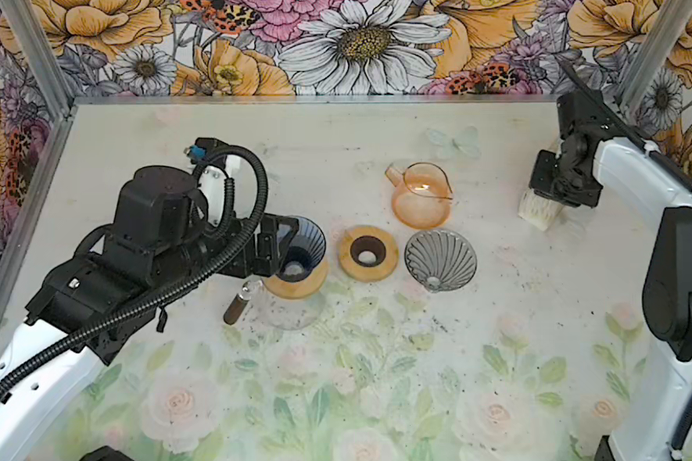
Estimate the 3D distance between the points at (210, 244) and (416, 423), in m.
0.441
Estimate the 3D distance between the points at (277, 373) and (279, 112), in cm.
54.0
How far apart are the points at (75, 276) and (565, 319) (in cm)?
74.9
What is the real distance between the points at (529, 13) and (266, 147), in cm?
56.3
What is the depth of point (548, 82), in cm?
126.2
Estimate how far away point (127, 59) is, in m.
1.199
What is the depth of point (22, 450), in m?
0.448
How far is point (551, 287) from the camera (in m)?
0.967
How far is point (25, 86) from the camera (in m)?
1.142
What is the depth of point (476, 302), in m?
0.955
